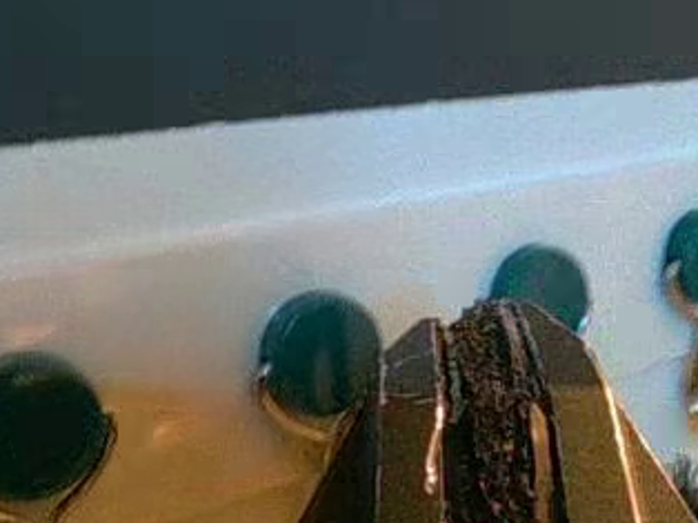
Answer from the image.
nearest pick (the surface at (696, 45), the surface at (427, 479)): surface at (427, 479)
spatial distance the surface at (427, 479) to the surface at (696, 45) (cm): 12.9
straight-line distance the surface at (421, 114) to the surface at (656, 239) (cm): 5.7
